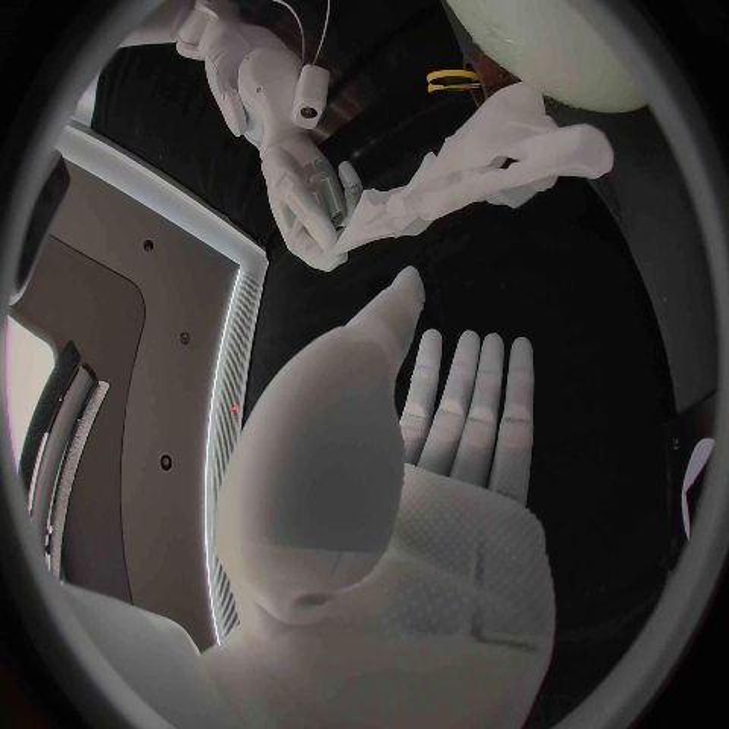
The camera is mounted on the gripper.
the depth at the surface at (227, 330)? Measure in centimetres. Reply in plain English.
Answer: Around 120.8 centimeters.
Checking: how far is the surface at (187, 356) from the surface at (230, 243)? Measure in centimetres. Reply in plain English.
Answer: roughly 69.4 centimeters
Ranking the surface at (254, 351) and the surface at (187, 356) by distance from the camera, which comes out farther? Reply in plain English.
Answer: Farther: the surface at (254, 351)
Work out how far the surface at (227, 330) is from the surface at (217, 371). Measure in centimetres. Reply in plain English.
Answer: About 23.1 centimeters, straight-line.
